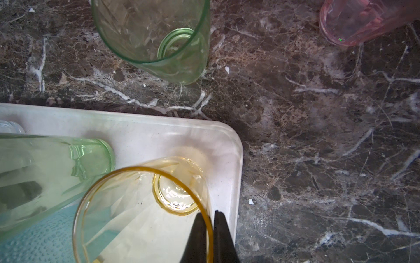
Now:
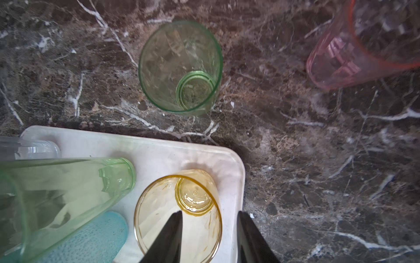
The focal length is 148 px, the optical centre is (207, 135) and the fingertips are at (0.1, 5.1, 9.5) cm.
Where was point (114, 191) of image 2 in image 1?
[86, 176]
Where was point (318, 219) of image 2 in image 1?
[329, 203]
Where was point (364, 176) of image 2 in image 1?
[385, 153]
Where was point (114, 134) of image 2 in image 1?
[87, 110]
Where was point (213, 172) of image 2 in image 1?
[206, 152]
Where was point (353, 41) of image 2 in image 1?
out of view
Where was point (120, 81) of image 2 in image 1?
[91, 46]
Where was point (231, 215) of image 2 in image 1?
[227, 202]
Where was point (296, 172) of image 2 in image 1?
[304, 150]
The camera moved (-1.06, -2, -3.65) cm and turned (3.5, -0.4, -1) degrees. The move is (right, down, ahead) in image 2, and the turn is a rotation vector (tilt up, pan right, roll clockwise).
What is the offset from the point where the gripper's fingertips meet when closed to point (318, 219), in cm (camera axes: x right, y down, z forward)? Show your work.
Match in image 1: (329, 203)
Lens distortion: small
With the camera's turn undone = (329, 203) rotated by (-3.5, 0.4, 1) degrees = (333, 217)
Parallax in x = 333 − 318 = 15 px
Pixels from centre = 333 − 207 = 126 px
Depth = (focal length × move right − pixels from centre × move ahead) / parallax = (148 × (-1.06) − 126 × (-3.65)) / 15 = (-156.88 − (-459.9)) / 15 = 303.02 / 15 = 20.2 cm
Right of the camera ≈ 15.2 cm
Down from the camera ≈ 10.7 cm
Offset = (right, down, depth) − fingertips = (15.2, 10.7, 20.2) − (0.1, 5.1, 9.5) = (15.1, 5.6, 10.7) cm
Between the fingers? no
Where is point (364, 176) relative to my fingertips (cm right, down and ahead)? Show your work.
Match in image 1: (385, 153)
Lens distortion: small
With the camera's turn undone = (385, 153) rotated by (-3.5, 0.4, 1) degrees = (389, 166)
Parallax in x = 389 − 364 = 25 px
Pixels from centre = 389 − 207 = 182 px
Depth = (focal length × move right − pixels from centre × move ahead) / parallax = (148 × (-1.06) − 182 × (-3.65)) / 25 = (-156.88 − (-664.3)) / 25 = 507.42 / 25 = 20.3 cm
Right of the camera ≈ 21.6 cm
Down from the camera ≈ 5.3 cm
Offset = (right, down, depth) − fingertips = (21.6, 5.3, 20.3) − (0.1, 5.1, 9.5) = (21.5, 0.2, 10.8) cm
Between the fingers? no
